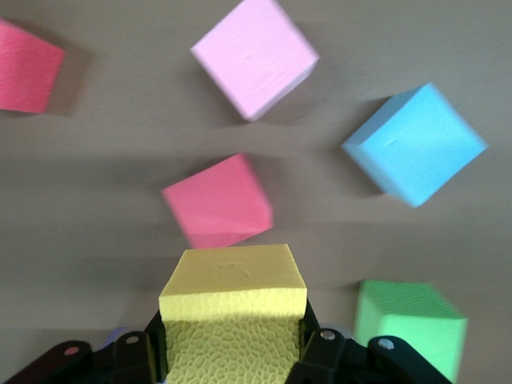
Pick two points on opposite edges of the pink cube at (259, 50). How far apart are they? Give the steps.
Real size ~ 6.3 cm
Edge pixels: (218, 86), (293, 23)
Apparent size = sqrt((293 - 218)**2 + (86 - 23)**2) = 98 px
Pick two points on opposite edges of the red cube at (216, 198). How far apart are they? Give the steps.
Real size ~ 5.7 cm
Edge pixels: (203, 171), (237, 241)
Apparent size = sqrt((237 - 203)**2 + (241 - 171)**2) = 78 px
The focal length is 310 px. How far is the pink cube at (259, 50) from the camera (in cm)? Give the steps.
Distance = focal length * real size / apparent size = 310 * 6.3 / 98 = 19.9 cm
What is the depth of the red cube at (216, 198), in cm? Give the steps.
Distance = focal length * real size / apparent size = 310 * 5.7 / 78 = 22.7 cm
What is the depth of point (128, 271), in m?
0.301
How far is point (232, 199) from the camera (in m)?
0.224
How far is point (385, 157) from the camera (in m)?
0.219
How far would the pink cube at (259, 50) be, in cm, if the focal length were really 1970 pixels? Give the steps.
Distance = focal length * real size / apparent size = 1970 * 6.3 / 98 = 126.6 cm
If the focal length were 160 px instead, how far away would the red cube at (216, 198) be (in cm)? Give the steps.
Distance = focal length * real size / apparent size = 160 * 5.7 / 78 = 11.7 cm
